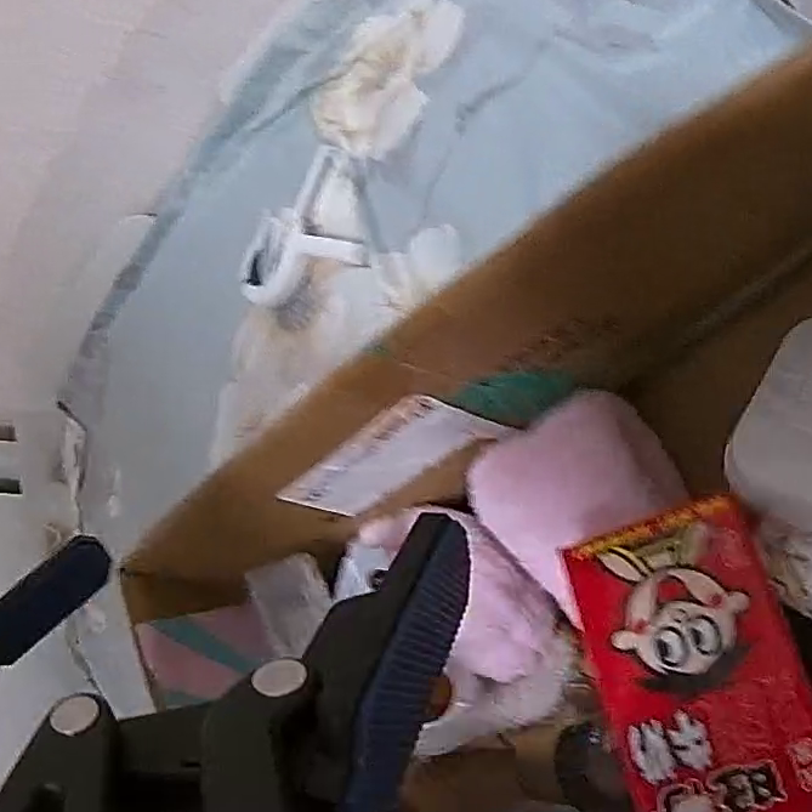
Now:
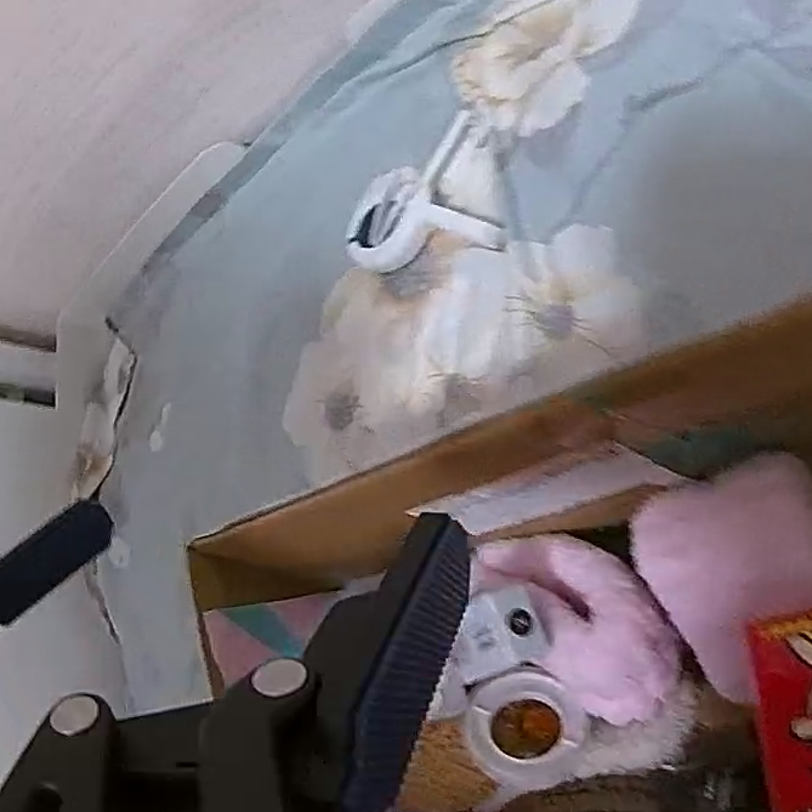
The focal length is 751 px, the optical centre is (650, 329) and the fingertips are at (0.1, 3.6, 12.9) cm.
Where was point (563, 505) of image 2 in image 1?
[413, 472]
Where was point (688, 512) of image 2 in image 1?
[514, 459]
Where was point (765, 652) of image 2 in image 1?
[579, 572]
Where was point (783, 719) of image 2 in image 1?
[605, 635]
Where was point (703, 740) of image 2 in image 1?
[583, 686]
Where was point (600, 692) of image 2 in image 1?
[473, 647]
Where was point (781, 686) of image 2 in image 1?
[598, 603]
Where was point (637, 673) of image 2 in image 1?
[502, 623]
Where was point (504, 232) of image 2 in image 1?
[367, 248]
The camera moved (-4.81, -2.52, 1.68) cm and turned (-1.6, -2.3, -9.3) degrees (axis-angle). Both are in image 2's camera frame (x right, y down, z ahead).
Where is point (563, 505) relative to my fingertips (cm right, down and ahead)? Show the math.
Match in image 1: (413, 472)
Lens distortion: too large to triangulate
Depth ≈ 22.5 cm
Right of the camera = (x - centre x) · depth / focal length = (563 - 650) · 22.5 / 751 = -2.6 cm
Down from the camera = (y - centre y) · depth / focal length = (505 - 329) · 22.5 / 751 = 5.3 cm
From the fingertips = (right, down, depth) - fingertips = (-2.6, 5.3, 22.5) - (0.1, 3.6, 12.9) = (-2.7, 1.7, 9.6) cm
Between the fingers? no
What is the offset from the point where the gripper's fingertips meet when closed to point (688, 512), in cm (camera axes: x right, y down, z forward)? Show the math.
Match in image 1: (514, 459)
Lens distortion: small
Without the rotation = (514, 459) rotated by (1.6, 2.3, 9.3) degrees = (528, 416)
Shift in x = 528 - 688 = -160 px
Pixels from centre = 528 - 650 = -122 px
Depth = (focal length · move right - pixels from centre · move ahead) / shift = (751 · (-4.81) - (-122) · 1.68) / (-160) = (-3612.31 - (-204.96)) / (-160) = -3407.35 / (-160) = 21.3 cm
Right of the camera = (x - centre x) · depth / focal length = (688 - 650) · 21.3 / 751 = 1.1 cm
Down from the camera = (y - centre y) · depth / focal length = (512 - 329) · 21.3 / 751 = 5.2 cm
From the fingertips = (right, down, depth) - fingertips = (1.1, 5.2, 21.3) - (0.1, 3.6, 12.9) = (1.0, 1.6, 8.4) cm
Between the fingers? no
